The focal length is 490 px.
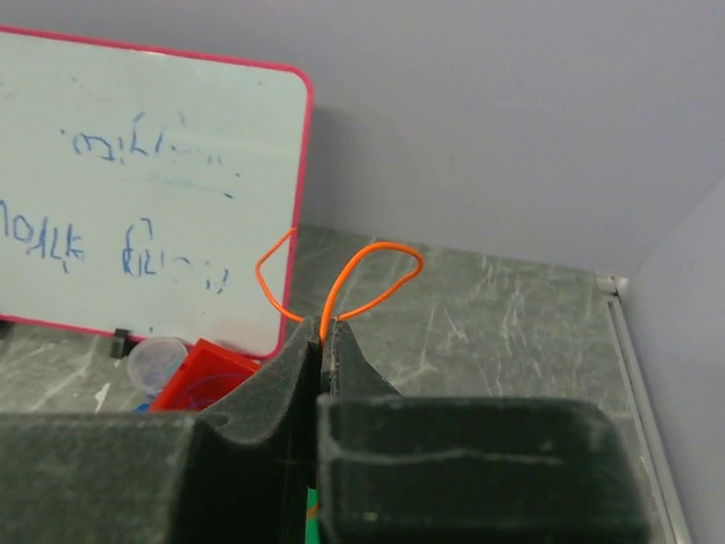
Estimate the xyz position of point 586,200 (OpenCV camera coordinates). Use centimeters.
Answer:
(28.3, -9.1, 63.0)

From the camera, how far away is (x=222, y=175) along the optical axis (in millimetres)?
482

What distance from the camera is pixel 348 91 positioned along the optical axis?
0.546 m

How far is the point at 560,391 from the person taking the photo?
596 mm

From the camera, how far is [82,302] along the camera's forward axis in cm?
51.4

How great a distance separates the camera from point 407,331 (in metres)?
0.618

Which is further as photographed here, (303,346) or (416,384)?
(416,384)

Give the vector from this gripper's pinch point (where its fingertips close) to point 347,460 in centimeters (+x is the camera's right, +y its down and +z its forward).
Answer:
(1.0, -0.6, -11.8)

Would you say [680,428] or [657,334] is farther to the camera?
[657,334]

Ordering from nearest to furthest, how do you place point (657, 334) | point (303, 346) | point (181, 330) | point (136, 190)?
1. point (303, 346)
2. point (136, 190)
3. point (181, 330)
4. point (657, 334)

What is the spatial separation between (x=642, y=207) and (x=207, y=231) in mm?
531

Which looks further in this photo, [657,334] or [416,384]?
[657,334]

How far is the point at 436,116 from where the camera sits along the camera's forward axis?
1.837 feet

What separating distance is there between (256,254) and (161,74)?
195mm

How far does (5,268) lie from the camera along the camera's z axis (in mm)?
507

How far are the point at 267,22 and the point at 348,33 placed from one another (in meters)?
0.083

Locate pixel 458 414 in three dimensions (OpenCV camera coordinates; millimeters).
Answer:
(6, 10, 34)

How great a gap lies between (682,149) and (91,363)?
0.704 m

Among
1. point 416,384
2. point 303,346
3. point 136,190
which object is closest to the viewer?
point 303,346

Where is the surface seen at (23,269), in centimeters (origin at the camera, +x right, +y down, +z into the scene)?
(-36.1, -0.3, 50.7)

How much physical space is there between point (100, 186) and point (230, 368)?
22.7 cm

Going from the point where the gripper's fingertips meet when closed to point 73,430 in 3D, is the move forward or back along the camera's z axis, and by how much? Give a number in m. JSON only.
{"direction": "back", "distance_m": 0.117}

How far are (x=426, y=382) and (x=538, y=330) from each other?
177mm

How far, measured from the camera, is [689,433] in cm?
57.2

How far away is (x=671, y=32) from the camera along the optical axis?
469 mm

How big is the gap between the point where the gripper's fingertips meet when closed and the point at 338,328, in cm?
2.0

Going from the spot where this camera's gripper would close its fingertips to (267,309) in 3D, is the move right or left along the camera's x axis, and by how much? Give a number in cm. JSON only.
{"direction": "left", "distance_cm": 8.9}
